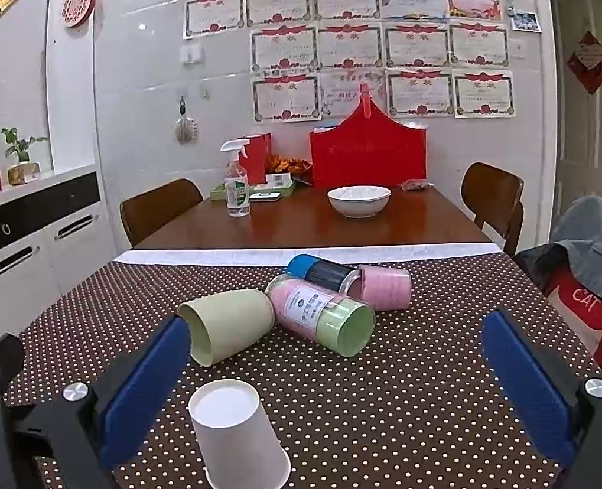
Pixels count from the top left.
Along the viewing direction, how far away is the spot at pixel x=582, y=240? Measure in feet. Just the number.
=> 2.1
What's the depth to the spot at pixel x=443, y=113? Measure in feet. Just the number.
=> 4.3
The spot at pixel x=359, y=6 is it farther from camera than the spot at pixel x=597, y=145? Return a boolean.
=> false
